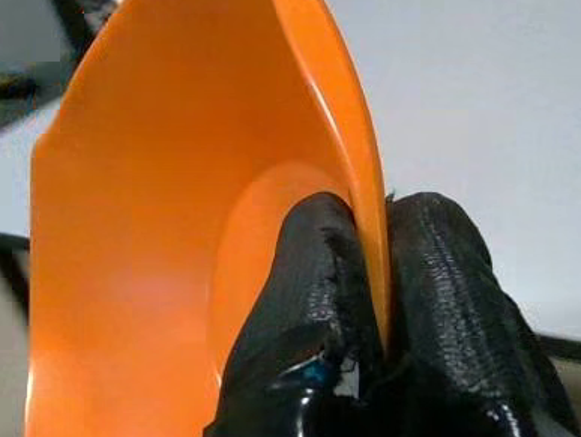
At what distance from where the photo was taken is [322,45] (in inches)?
3.37

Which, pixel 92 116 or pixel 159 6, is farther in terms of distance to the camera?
pixel 92 116

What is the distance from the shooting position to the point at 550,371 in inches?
2.47

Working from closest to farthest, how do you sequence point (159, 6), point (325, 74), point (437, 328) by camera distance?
1. point (437, 328)
2. point (325, 74)
3. point (159, 6)

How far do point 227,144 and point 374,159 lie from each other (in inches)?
3.69

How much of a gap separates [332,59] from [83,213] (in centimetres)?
14.1

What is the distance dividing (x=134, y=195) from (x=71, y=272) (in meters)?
0.035

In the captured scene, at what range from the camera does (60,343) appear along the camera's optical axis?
0.206 m

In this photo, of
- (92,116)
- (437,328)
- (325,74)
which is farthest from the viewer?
(92,116)

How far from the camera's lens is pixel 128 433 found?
7.82 inches

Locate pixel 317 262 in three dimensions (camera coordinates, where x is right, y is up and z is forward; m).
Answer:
(0.003, -0.005, 0.069)

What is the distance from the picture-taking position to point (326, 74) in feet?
0.275

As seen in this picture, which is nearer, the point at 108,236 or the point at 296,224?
the point at 296,224

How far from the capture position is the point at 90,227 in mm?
203

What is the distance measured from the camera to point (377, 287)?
2.85 inches

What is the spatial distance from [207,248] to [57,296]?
5.7 cm

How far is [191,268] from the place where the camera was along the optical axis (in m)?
0.193

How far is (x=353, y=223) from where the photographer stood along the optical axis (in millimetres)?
77

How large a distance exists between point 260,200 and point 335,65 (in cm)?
8.5

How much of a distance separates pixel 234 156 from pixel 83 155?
0.058 meters

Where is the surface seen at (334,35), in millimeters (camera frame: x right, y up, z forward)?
(6, 26, 86)

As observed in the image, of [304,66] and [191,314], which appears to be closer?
[304,66]

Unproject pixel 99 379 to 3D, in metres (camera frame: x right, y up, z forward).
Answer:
(-0.061, -0.051, 0.204)
